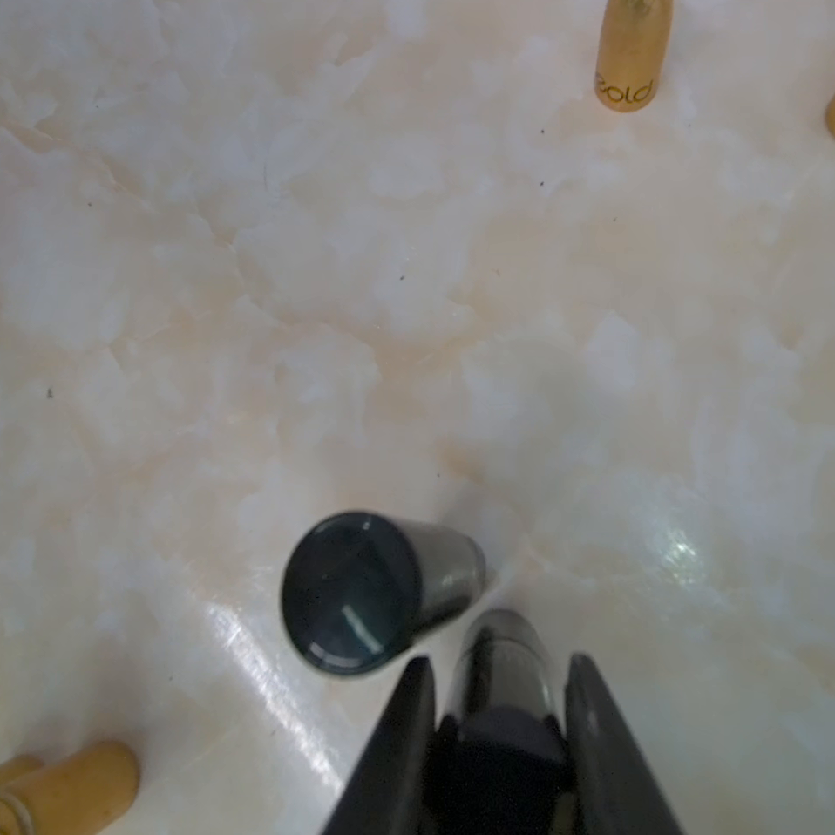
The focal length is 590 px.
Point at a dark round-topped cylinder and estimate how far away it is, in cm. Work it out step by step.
Location: (355, 587)
Edges: (332, 515), (416, 641)
Size in the image = sqrt((416 - 332)**2 + (641 - 515)**2) = 151 px
Physical size ~ 2.0 cm
Distance from the camera = focal length * physical size / size in the image = 590 * 2.0 / 151 = 7.8 cm
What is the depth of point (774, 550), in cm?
14.6
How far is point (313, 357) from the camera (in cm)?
16.7
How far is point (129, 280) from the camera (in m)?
0.178
